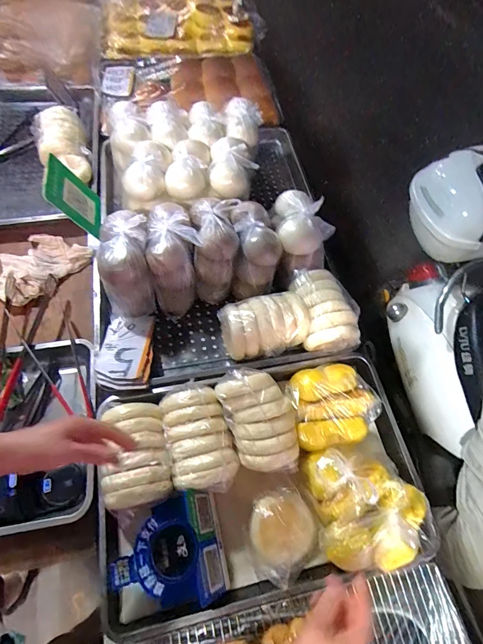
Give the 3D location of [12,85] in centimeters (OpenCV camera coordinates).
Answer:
(-58.8, -60.7, 89.4)

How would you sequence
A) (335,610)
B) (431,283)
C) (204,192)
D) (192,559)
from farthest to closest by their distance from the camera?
1. (431,283)
2. (204,192)
3. (192,559)
4. (335,610)

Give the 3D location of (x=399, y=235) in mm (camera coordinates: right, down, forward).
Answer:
(600, -329, 1321)

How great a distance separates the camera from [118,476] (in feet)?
1.889

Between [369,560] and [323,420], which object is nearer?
[369,560]

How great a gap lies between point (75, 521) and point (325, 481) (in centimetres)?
43.6

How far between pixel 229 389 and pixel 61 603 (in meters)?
1.055

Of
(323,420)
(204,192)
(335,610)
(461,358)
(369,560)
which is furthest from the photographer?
(461,358)

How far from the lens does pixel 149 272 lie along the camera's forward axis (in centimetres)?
73.6

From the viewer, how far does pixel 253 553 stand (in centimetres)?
61.5

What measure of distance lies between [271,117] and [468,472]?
44.77 inches

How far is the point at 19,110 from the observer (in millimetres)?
934

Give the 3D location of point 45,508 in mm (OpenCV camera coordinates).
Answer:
(-352, 335, 623)

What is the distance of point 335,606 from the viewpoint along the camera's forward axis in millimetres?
415

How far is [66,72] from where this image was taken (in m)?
0.915

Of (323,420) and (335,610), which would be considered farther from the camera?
(323,420)

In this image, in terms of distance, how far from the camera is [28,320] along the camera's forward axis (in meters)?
0.805

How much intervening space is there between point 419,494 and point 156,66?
1369 mm

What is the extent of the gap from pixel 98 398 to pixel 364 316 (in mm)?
1142

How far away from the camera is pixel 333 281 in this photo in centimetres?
76.6

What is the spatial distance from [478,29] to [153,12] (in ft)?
2.990

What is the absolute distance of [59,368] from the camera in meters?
0.747

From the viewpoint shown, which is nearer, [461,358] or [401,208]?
[461,358]
